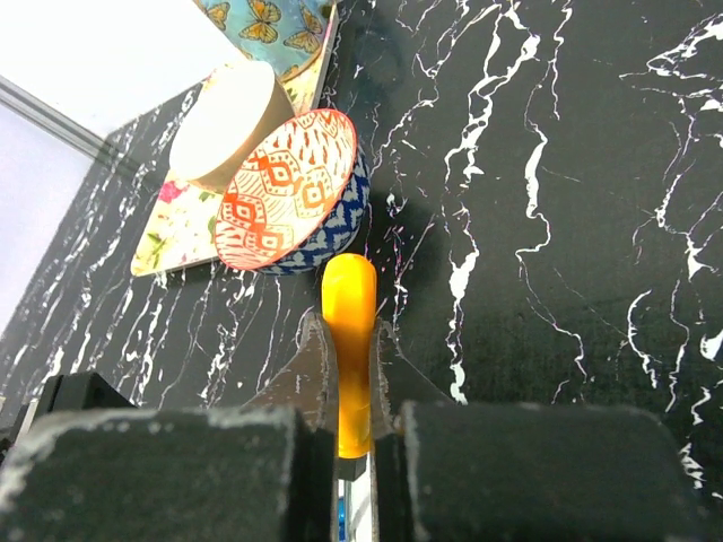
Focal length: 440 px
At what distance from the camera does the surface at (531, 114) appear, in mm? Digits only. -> 258
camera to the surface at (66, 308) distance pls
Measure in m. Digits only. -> 0.545
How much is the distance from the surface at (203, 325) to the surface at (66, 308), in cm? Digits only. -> 30.7
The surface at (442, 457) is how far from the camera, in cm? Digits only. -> 3.3
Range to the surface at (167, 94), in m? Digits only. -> 0.665
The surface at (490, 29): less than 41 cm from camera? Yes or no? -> yes
